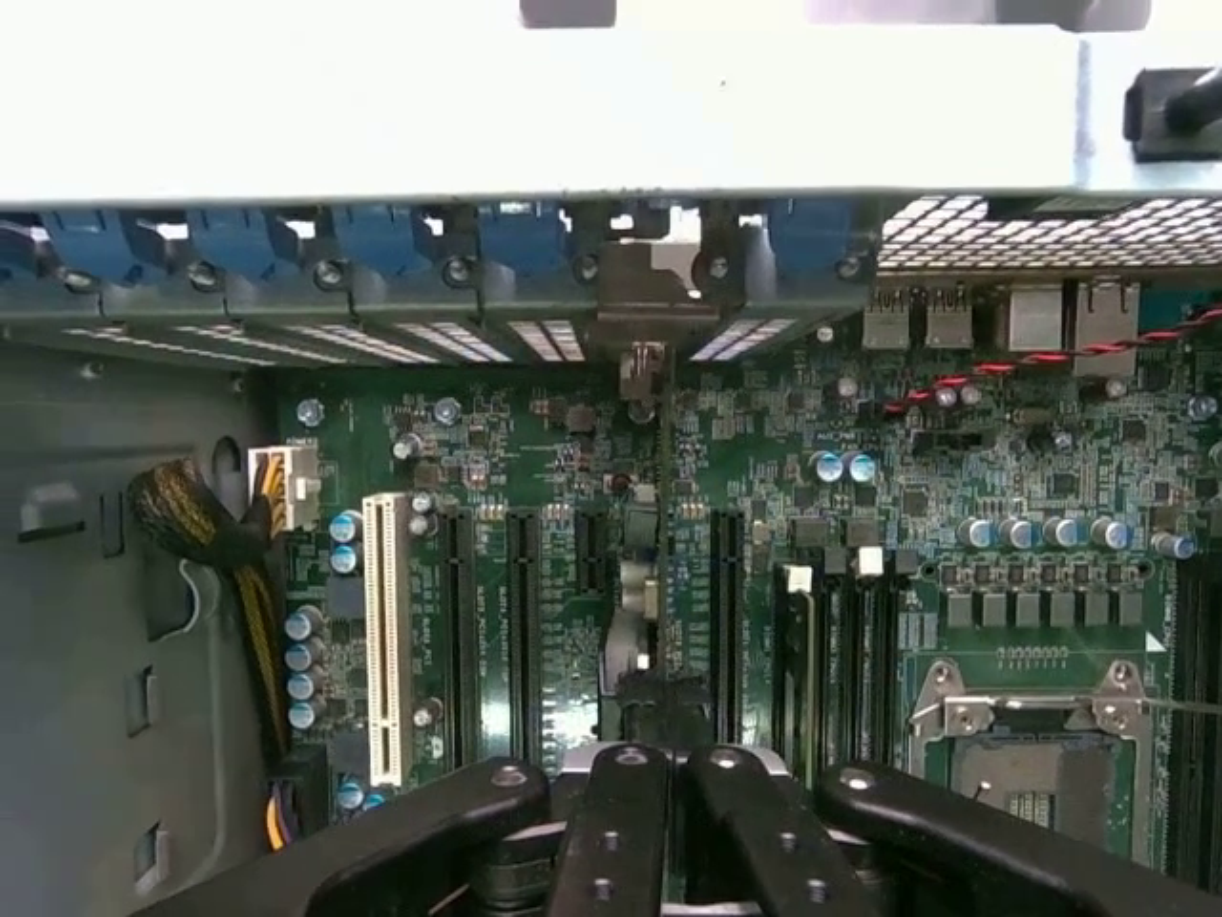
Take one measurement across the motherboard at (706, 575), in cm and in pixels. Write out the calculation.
Real size ≈ 27.6 cm
Opposite edges: (289, 551), (1183, 603)
Size in pixels = √((1183 - 289)² + (603 - 551)²) = 896 px
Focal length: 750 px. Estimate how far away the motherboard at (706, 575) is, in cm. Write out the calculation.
Distance from the camera = focal length · real size / size in pixels = 750 · 27.6 / 896 = 23.1 cm
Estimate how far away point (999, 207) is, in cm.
9.7
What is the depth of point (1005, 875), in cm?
8.3
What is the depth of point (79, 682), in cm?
15.3
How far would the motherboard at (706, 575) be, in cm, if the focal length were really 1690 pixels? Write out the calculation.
Distance from the camera = focal length · real size / size in pixels = 1690 · 27.6 / 896 = 52.1 cm
